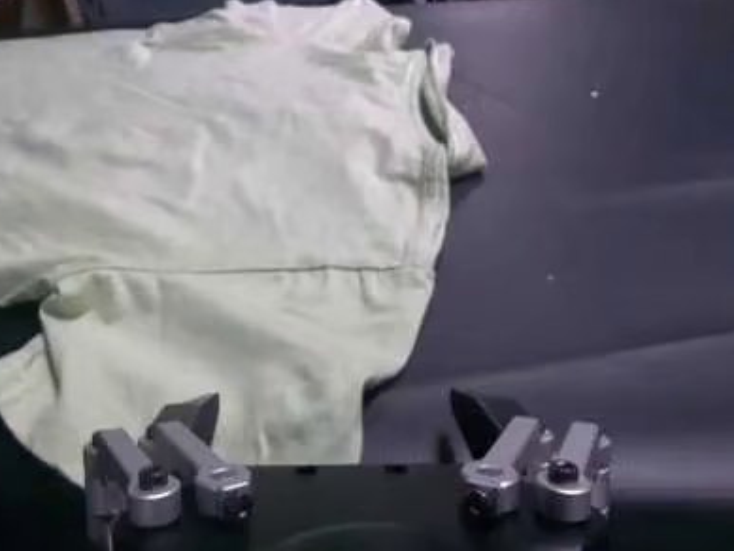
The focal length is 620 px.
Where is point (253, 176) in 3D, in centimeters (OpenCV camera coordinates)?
(-7.2, -6.3, 38.7)

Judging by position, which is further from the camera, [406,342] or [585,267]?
[585,267]

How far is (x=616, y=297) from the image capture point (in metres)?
0.298

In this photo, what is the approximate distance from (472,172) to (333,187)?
86 millimetres

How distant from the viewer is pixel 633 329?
11.14 inches

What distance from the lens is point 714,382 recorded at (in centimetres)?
25.9

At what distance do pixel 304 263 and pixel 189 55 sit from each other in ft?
1.094

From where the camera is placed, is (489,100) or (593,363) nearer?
(593,363)

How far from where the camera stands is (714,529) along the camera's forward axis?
0.213m

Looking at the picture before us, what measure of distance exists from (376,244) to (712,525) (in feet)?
0.606

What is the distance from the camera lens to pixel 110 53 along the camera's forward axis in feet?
1.858

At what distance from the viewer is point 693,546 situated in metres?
0.209

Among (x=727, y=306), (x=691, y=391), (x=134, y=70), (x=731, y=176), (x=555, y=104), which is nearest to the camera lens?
(x=691, y=391)

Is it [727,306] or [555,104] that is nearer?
[727,306]

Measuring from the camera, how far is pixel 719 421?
0.245 metres

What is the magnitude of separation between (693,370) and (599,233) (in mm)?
95

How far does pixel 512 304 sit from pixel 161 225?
19.6 cm

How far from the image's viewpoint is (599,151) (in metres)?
0.400

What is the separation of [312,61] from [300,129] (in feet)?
0.411

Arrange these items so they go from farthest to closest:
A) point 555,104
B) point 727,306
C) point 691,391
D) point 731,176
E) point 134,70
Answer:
1. point 134,70
2. point 555,104
3. point 731,176
4. point 727,306
5. point 691,391

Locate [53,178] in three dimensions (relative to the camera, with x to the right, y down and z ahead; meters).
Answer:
(-0.206, -0.064, 0.388)

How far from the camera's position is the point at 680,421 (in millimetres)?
246

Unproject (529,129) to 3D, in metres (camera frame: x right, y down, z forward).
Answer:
(0.107, -0.098, 0.426)
